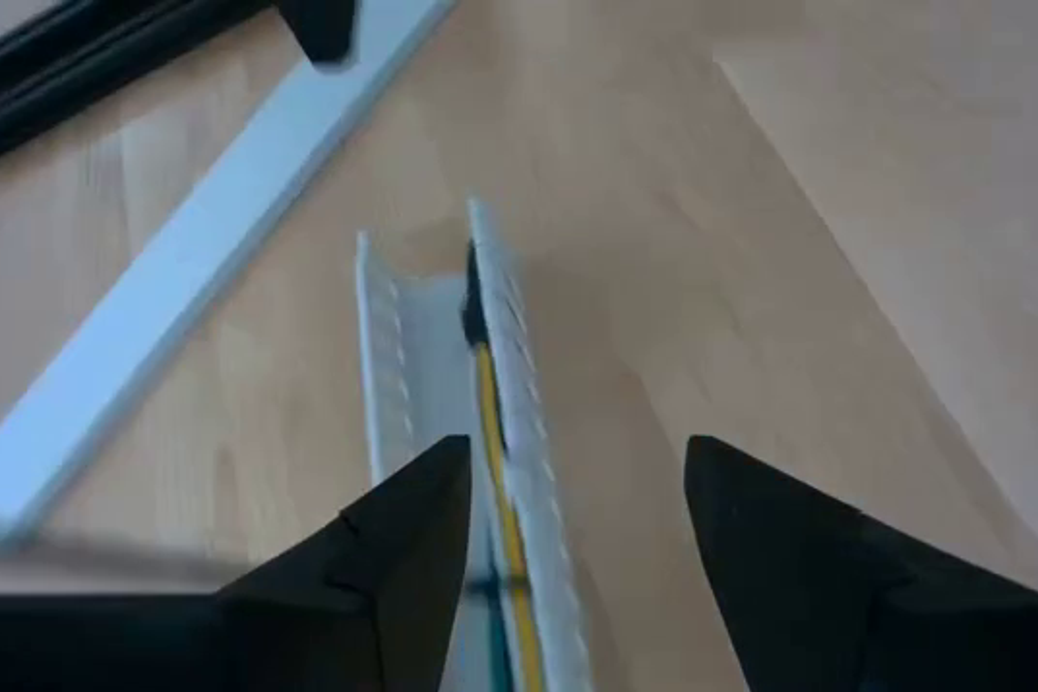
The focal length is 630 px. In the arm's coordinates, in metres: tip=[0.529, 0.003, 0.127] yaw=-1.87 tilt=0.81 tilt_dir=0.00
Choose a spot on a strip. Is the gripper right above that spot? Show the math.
Strip: at (43, 442)
Where the gripper would land: (666, 544)
Gap right in the picture ≈ -0.281 m
Gap up in the picture ≈ 0.053 m
Picture right, in the arm's axes = (cos(yaw), sin(yaw)) = (cos(-1.87), sin(-1.87)) = (-0.295, -0.956)
Picture up, in the arm's axes = (-sin(yaw), cos(yaw)) = (0.956, -0.295)
Move = gap right × picture right + gap up × picture up = -0.281 × (-0.295, -0.956) + 0.053 × (0.956, -0.295) = (0.134, 0.253) m
New position = tip + move = (0.529, 0.003) + (0.134, 0.253) = (0.663, 0.256) m
Length of the move = √(0.134² + 0.253²) = 0.286 m
Lined up (within 0.02 m)? 0.286 ≥ 0.02, so no
